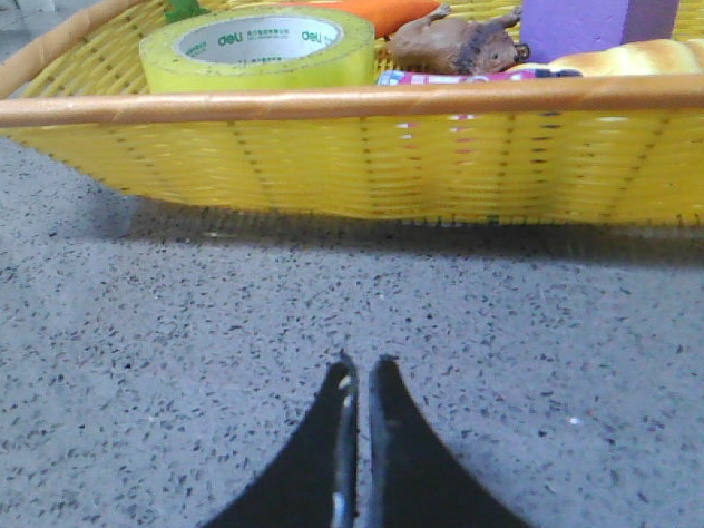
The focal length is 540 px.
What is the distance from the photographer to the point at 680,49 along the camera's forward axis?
23.9cm

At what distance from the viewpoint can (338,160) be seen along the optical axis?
0.19 meters

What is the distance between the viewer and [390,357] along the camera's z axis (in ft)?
0.59

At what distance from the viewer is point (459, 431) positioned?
157 millimetres

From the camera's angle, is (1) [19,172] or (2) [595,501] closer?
(2) [595,501]

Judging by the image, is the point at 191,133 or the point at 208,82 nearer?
the point at 191,133

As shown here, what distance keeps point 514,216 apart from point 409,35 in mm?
181

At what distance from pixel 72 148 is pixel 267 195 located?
0.07 m

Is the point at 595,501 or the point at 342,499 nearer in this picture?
the point at 342,499

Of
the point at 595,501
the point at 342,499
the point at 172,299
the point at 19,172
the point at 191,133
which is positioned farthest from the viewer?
the point at 19,172

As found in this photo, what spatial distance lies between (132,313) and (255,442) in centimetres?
7.7

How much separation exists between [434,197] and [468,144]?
34 millimetres

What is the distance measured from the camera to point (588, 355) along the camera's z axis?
17.4cm

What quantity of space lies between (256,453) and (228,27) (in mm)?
231

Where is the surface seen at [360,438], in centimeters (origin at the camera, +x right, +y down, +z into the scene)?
(0.2, 3.2, 10.2)

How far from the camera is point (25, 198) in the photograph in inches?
10.71

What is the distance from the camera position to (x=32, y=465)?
6.21 inches

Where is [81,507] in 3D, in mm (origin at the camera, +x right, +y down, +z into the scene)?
(-71, 64, 147)

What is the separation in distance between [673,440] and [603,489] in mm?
27

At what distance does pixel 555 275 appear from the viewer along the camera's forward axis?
0.20 metres

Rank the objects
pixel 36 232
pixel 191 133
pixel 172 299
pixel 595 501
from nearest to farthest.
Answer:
pixel 595 501, pixel 191 133, pixel 172 299, pixel 36 232

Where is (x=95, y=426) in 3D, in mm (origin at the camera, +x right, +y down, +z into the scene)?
(-77, 49, 167)

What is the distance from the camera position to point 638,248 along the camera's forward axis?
21.2 centimetres
